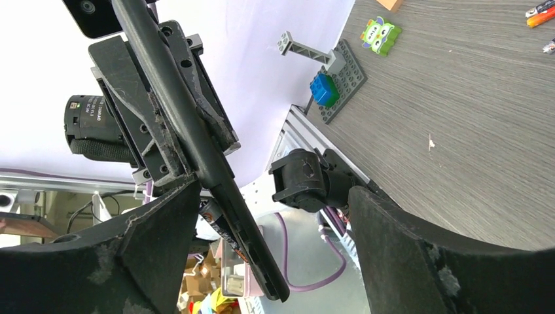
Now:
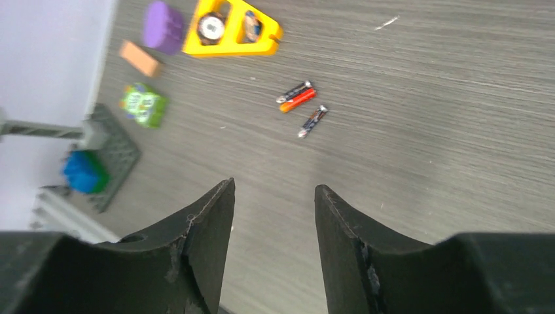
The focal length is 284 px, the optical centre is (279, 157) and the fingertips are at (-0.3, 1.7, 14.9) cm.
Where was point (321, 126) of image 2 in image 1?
out of view
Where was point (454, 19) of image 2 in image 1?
out of view
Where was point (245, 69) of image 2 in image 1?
out of view
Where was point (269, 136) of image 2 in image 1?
[503, 55]
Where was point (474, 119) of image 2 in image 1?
out of view
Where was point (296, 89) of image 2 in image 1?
out of view
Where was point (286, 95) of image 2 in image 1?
[540, 6]
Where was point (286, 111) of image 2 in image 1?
[534, 25]
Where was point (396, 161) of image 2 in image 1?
out of view
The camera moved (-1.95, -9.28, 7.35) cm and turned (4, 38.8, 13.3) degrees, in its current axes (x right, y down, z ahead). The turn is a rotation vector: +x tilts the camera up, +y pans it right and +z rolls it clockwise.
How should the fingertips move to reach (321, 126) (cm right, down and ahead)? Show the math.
In image 1: out of view, so can't triangulate
Depth by eye ~ 31.4 cm
Right of the camera = (x - centre x) * depth / focal length = (321 - 279) * 31.4 / 284 = 4.6 cm
Down from the camera = (y - centre y) * depth / focal length = (126 - 157) * 31.4 / 284 = -3.4 cm
From the fingertips = (right, down, depth) - fingertips = (4.6, -3.4, 31.4) - (-0.3, 1.7, 14.9) = (4.9, -5.1, 16.5) cm
Between the fingers? no
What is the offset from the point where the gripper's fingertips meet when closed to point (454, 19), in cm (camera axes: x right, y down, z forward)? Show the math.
In image 1: out of view, so can't triangulate
Depth by eye ~ 26.4 cm
Right of the camera ~ 16.5 cm
Down from the camera ~ -13.1 cm
From the fingertips = (right, down, depth) - fingertips = (16.5, -13.1, 26.4) - (-0.3, 1.7, 14.9) = (16.8, -14.8, 11.5) cm
Between the fingers? no
